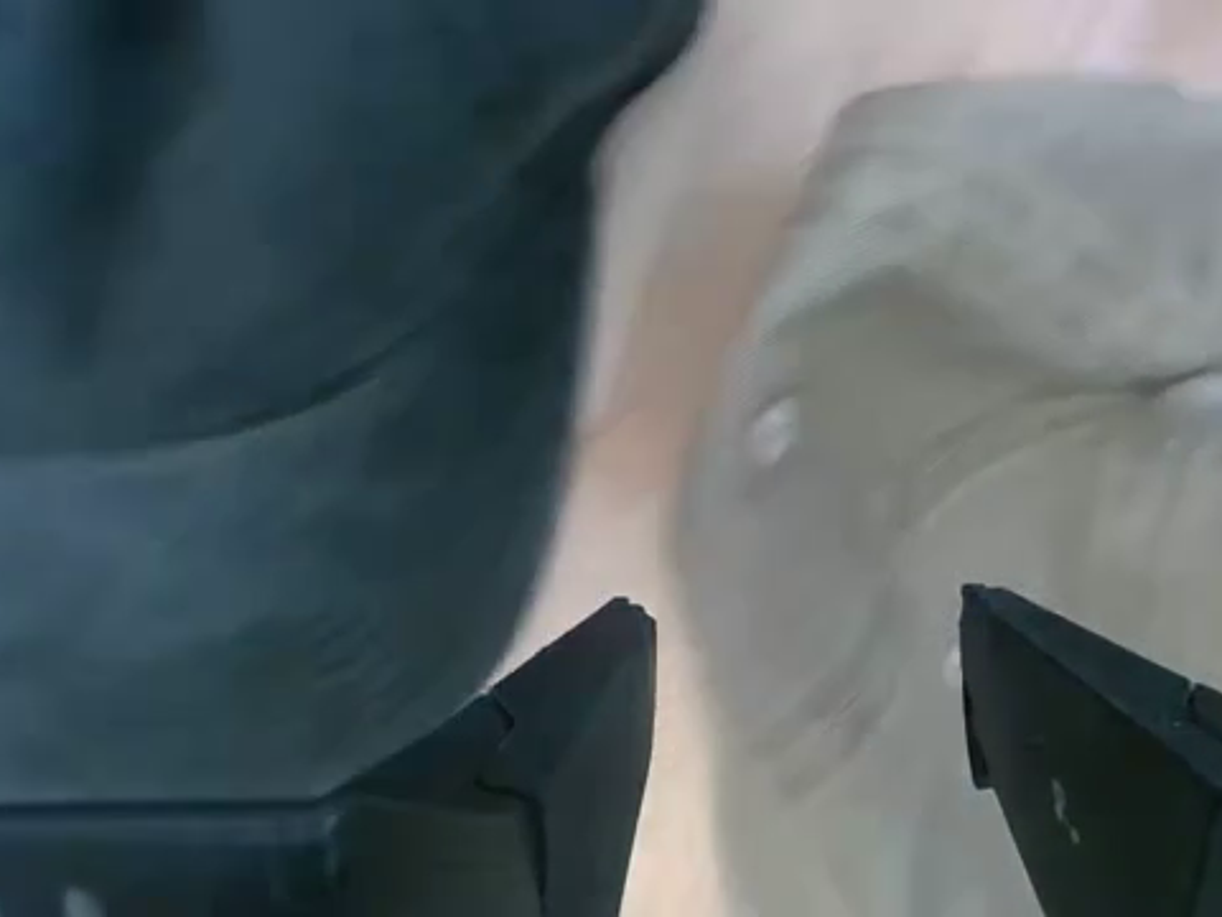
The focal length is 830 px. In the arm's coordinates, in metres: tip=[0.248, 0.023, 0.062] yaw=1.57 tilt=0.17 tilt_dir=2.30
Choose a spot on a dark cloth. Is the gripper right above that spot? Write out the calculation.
Dark cloth: pixel (245, 192)
Going straight down, the gripper lands at: (729, 475)
Error right in the picture ~ -0.092 m
Error up in the picture ~ 0.060 m
Picture right, in the arm's axes = (cos(yaw), sin(yaw)) = (cos(1.57), sin(1.57)) = (0.001, 1.000)
Picture up, in the arm's axes = (-sin(yaw), cos(yaw)) = (-1.000, 0.001)
Move = error right * picture right + error up * picture up = -0.092 * (0.001, 1.000) + 0.060 * (-1.000, 0.001) = (-0.060, -0.092) m
Goal = tip + move = (0.248, 0.023) + (-0.060, -0.092) = (0.188, -0.069) m
Length of the move = sqrt((-0.060)**2 + (-0.092)**2) = 0.110 m
Lined up (within 0.02 m)? 0.110 >= 0.02, so no
